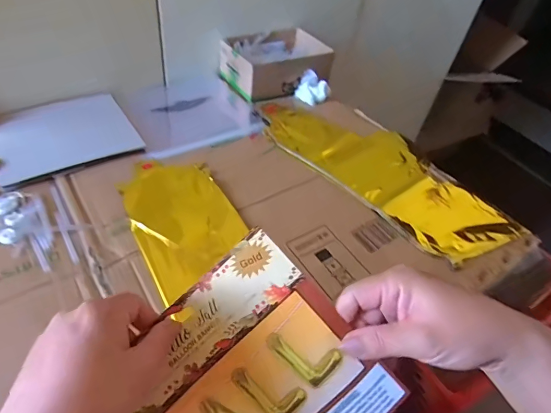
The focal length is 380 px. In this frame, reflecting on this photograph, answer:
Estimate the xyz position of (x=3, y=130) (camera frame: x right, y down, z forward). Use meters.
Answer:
(-0.414, -0.115, 0.558)

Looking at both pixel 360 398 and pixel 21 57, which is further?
pixel 21 57

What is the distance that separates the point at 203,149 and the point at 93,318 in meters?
0.38

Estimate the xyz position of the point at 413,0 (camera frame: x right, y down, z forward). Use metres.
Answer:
(0.423, -0.633, 1.196)

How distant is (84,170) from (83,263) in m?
0.17

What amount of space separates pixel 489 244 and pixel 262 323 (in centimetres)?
37.2

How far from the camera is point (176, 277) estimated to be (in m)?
0.42

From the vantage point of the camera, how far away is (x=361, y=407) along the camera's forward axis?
276 millimetres

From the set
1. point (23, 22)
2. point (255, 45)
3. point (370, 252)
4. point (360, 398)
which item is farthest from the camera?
point (255, 45)

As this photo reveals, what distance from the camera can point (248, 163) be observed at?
57.0cm

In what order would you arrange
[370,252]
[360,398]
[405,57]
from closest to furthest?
[360,398], [370,252], [405,57]

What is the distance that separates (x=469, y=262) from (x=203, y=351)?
0.37 meters

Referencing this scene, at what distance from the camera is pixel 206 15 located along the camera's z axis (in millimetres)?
701

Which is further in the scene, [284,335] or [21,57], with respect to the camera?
[21,57]

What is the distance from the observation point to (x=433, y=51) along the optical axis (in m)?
1.27

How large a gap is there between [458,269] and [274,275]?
309 mm

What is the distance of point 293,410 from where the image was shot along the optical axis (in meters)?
0.28

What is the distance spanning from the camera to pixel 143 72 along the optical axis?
715 millimetres

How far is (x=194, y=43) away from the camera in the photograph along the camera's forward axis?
71.9 cm

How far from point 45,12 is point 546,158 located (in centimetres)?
218.6

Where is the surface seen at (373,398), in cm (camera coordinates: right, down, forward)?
(7.0, 13.8, 27.8)

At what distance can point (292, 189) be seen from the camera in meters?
0.54

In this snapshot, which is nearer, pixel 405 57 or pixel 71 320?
pixel 71 320
